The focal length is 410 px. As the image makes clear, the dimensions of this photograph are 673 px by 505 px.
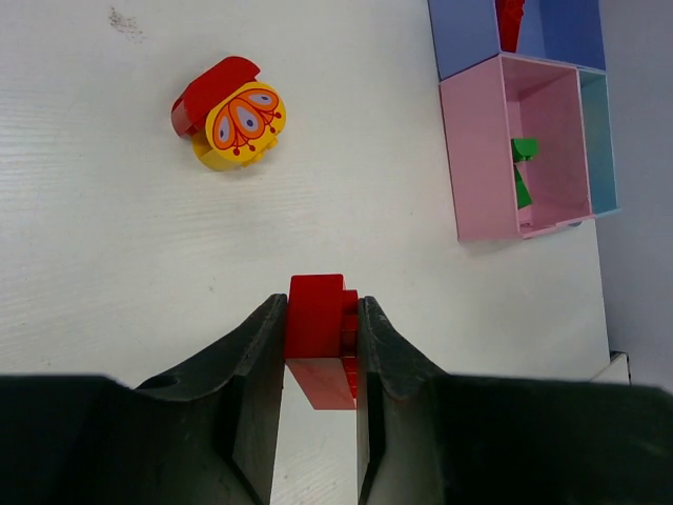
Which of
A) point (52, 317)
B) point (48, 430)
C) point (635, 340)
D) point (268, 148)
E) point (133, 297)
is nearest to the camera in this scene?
point (48, 430)

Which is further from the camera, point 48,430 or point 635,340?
point 635,340

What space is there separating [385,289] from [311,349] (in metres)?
0.25

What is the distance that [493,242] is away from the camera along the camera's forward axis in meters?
0.47

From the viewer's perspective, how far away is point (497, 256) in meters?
0.47

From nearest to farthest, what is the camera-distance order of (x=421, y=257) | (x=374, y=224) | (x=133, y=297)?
(x=133, y=297) → (x=374, y=224) → (x=421, y=257)

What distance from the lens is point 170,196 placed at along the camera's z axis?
0.875 ft

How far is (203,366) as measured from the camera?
8.4 cm

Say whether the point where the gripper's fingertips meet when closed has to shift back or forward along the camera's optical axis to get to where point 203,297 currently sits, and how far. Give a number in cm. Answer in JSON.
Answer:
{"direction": "forward", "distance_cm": 12.8}

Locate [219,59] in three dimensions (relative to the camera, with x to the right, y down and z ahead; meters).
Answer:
(-0.080, -0.140, 0.287)

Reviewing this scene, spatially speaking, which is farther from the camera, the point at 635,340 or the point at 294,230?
the point at 635,340

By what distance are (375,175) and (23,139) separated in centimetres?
25.4

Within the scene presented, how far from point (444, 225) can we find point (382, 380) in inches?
14.32

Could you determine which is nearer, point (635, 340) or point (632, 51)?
point (632, 51)

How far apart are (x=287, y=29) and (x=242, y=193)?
0.14 meters

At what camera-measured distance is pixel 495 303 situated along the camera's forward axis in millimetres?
467

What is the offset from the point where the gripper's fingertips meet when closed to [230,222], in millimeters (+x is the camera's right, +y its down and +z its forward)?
(-66, -43, 140)

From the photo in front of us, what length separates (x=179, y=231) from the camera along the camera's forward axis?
26.9 cm

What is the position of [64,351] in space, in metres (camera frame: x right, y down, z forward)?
(-0.152, 0.053, 0.231)

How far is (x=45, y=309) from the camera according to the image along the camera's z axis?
22.7 cm

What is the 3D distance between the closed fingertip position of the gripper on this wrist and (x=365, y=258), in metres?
0.21

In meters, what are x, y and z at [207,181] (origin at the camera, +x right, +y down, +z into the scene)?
(-0.085, -0.053, 0.281)

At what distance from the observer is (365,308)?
0.13 meters

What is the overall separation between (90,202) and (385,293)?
23.9cm

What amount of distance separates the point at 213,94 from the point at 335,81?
0.13 meters

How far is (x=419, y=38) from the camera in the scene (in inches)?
15.86

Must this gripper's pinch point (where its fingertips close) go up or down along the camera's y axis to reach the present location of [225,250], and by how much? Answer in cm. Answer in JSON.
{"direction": "up", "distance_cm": 2.3}
